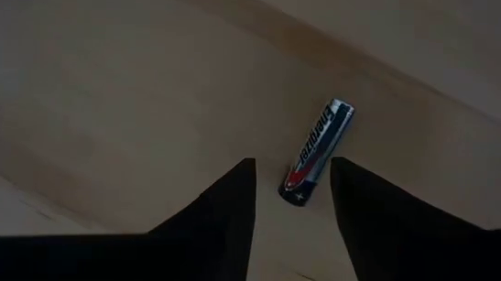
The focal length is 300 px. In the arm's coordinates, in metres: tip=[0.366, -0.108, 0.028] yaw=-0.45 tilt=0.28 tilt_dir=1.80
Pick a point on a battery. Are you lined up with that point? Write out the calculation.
Battery: pixel (300, 180)
Where the gripper would land: (302, 154)
Offset right in the picture ≈ -0.001 m
Offset up in the picture ≈ -0.013 m
Picture right, in the arm's axes = (cos(yaw), sin(yaw)) = (cos(-0.45), sin(-0.45)) = (0.900, -0.435)
Picture up, in the arm's axes = (-sin(yaw), cos(yaw)) = (0.435, 0.900)
Move = offset right × picture right + offset up × picture up = -0.001 × (0.900, -0.435) + (-0.013) × (0.435, 0.900) = (-0.007, -0.011) m
New position = tip + move = (0.366, -0.108) + (-0.007, -0.011) = (0.359, -0.119) m
Distance to move = √((-0.007)² + (-0.011)²) = 0.013 m
Lined up (within 0.02 m)? 0.013 < 0.02, so yes
